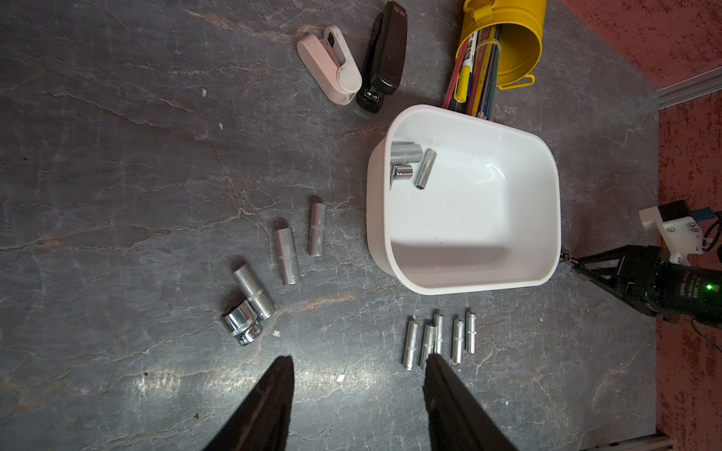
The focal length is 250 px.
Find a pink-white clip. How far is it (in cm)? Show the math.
Pixel: (327, 57)
Opposite edges: (313, 76), (352, 57)
Apparent size = √((352 - 313)² + (76 - 57)²) = 43 px
Real size ≈ 4.3 cm
Depth = focal length × real size / apparent size = 250 × 4.3 / 43 = 25.0 cm
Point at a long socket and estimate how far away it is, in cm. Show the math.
Pixel: (284, 235)
Opposite edges: (282, 229), (292, 283)
Apparent size = √((292 - 282)² + (283 - 229)²) = 55 px
Real size ≈ 4.7 cm
Depth = focal length × real size / apparent size = 250 × 4.7 / 55 = 21.4 cm
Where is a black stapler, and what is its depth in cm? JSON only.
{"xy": [384, 52], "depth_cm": 24.9}
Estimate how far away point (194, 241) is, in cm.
21.4
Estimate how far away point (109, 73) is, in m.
0.20
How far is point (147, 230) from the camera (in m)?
0.20
